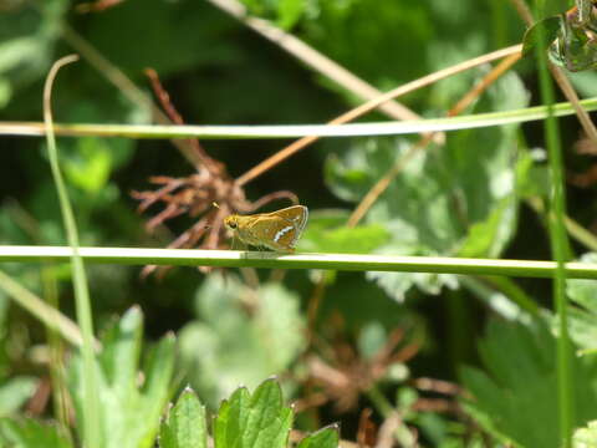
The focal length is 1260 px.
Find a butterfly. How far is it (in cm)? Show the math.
Location: (271, 228)
Edges: (226, 227), (306, 224)
Size in pixels = √((306 − 226)² + (227 − 224)²) = 80 px
Actual size ≈ 1.5 cm
Distance = focal length × actual size ÷ size in pixels = 1260 × 1.5 ÷ 80 = 23.6 cm
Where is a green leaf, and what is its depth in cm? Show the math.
Location: (440, 193)
Edges: (368, 273), (527, 96)
Size in pixels = √((527 − 368)² + (273 − 96)²) = 238 px
Actual size ≈ 5.2 cm
Distance = focal length × actual size ÷ size in pixels = 1260 × 5.2 ÷ 238 = 27.5 cm
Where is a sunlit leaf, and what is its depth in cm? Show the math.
Location: (239, 336)
Edges: (190, 376), (292, 293)
Size in pixels = √((292 − 190)² + (376 − 293)²) = 132 px
Actual size ≈ 3.4 cm
Distance = focal length × actual size ÷ size in pixels = 1260 × 3.4 ÷ 132 = 32.5 cm
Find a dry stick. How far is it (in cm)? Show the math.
Location: (373, 105)
Edges: (236, 179), (520, 45)
Size in pixels = √((520 − 236)² + (179 − 45)²) = 314 px
Actual size ≈ 6.5 cm
Distance = focal length × actual size ÷ size in pixels = 1260 × 6.5 ÷ 314 = 26.1 cm
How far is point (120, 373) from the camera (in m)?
0.25
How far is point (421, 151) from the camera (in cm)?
27.9
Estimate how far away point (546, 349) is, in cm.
25.5
